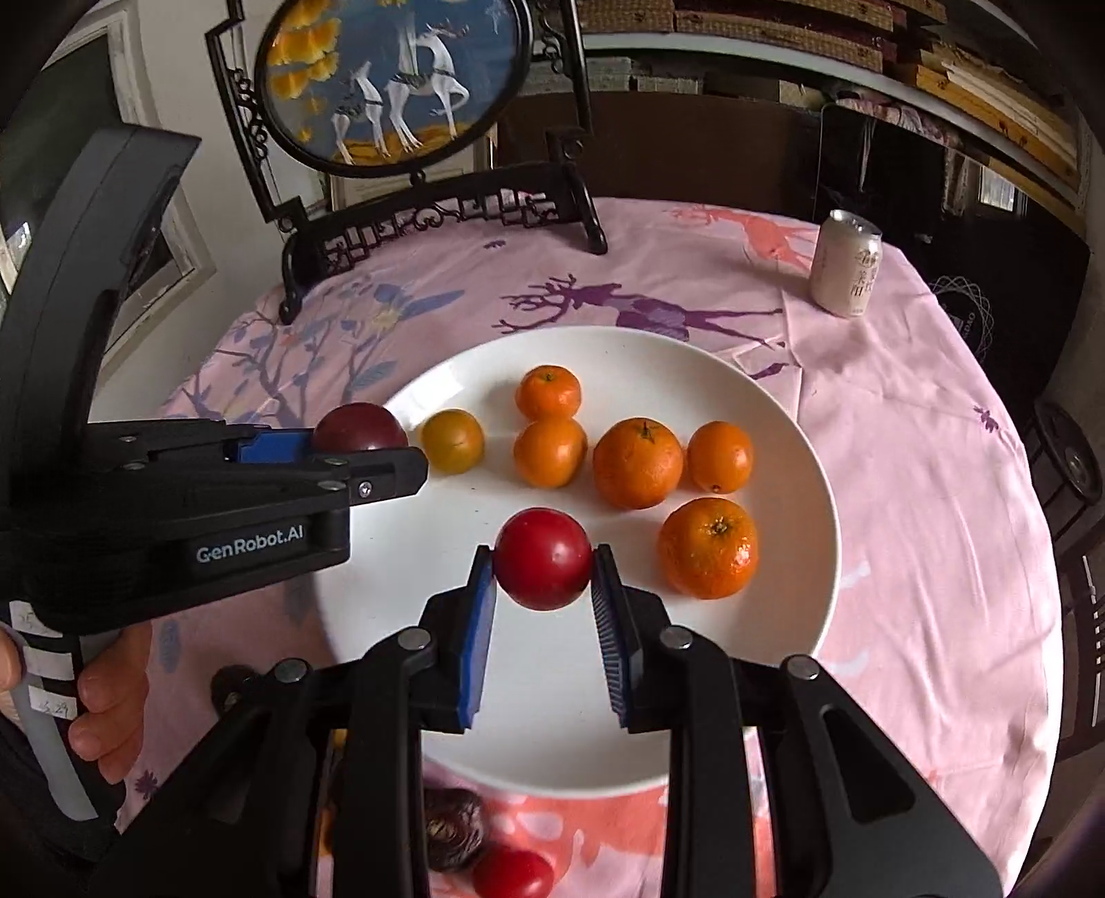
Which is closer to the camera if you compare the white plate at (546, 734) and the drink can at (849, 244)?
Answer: white plate
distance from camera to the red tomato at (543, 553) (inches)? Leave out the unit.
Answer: 4.3
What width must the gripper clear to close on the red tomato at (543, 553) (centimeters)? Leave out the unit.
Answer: 2.6
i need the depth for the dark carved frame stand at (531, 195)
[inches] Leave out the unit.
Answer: 17.4
